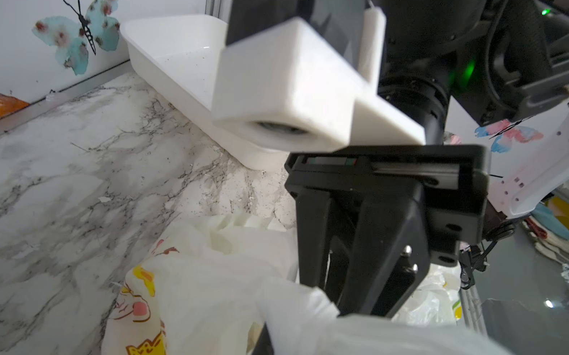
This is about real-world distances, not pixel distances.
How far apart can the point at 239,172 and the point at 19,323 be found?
29.1cm

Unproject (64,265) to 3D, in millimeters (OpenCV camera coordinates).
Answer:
(-234, 88, 265)

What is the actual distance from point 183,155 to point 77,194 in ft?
0.47

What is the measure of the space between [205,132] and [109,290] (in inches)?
10.40

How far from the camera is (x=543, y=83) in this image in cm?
12.7

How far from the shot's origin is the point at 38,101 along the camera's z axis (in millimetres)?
382

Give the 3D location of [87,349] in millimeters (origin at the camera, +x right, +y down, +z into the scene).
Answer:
(-187, 153, 233)

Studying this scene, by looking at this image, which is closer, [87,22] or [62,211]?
[62,211]

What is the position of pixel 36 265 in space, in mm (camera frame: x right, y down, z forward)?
(-254, 86, 258)

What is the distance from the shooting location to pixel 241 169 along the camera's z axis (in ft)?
1.42

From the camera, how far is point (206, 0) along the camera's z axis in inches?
25.89

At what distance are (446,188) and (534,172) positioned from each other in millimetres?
440

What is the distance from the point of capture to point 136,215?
0.32 m

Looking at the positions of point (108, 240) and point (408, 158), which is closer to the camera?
point (408, 158)

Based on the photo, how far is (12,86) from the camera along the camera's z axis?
344 millimetres

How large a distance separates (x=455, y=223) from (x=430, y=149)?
34 millimetres

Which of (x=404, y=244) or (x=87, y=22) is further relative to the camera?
(x=87, y=22)

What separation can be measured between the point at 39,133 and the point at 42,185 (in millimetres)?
84

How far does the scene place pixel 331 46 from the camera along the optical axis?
0.06 meters

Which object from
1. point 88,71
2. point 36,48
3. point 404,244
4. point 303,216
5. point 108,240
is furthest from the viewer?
point 88,71

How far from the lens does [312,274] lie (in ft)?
0.35

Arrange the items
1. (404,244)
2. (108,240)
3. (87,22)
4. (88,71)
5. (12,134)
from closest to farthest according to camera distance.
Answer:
1. (404,244)
2. (108,240)
3. (12,134)
4. (87,22)
5. (88,71)

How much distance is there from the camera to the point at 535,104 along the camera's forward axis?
135mm
